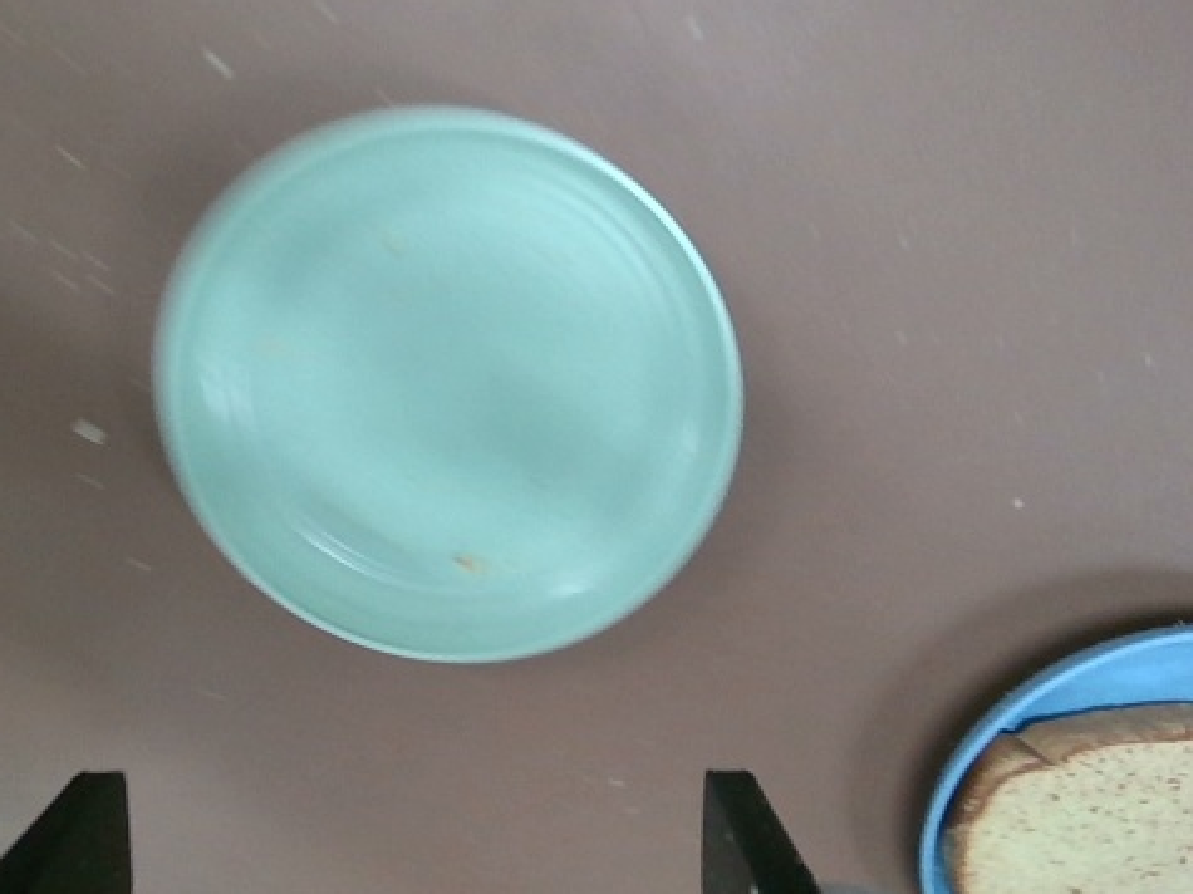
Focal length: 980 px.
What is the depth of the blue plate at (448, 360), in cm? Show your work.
Actual size ≈ 20.2 cm
Edges: (156, 385), (739, 385)
Size in the image = 739 - 156 = 583 px
Distance = focal length × actual size / size in the image = 980 × 20.2 / 583 = 34.0 cm
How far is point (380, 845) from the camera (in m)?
0.43
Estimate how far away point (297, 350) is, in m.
0.35
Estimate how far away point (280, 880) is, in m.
0.45
